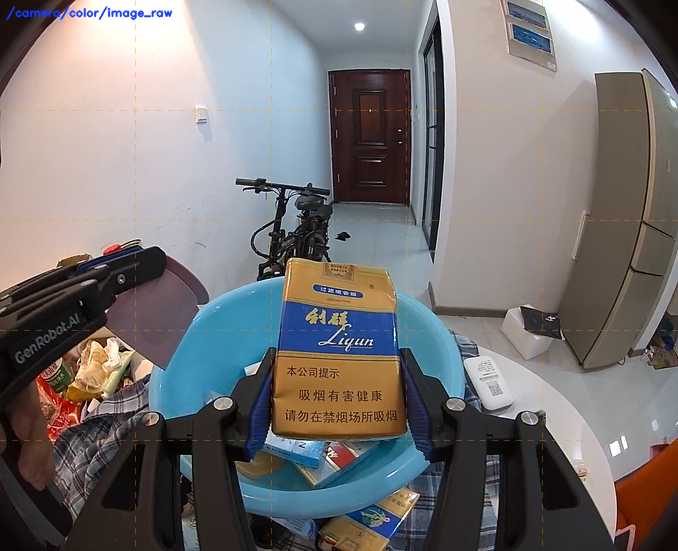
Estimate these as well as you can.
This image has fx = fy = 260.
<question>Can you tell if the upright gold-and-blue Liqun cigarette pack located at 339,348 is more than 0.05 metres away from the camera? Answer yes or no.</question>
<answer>yes</answer>
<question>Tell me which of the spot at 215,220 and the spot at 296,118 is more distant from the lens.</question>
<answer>the spot at 296,118</answer>
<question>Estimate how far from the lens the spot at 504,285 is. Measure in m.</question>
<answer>1.38 metres</answer>
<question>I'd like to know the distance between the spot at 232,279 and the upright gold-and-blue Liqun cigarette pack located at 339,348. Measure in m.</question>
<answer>1.55 metres</answer>
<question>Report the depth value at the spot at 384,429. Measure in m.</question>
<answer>0.09 metres</answer>
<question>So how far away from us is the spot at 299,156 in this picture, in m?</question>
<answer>2.34 metres</answer>
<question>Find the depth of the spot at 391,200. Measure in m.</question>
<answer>3.73 metres</answer>
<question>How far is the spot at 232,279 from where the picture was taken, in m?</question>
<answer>1.51 metres</answer>
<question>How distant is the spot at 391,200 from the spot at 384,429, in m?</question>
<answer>3.96 metres</answer>
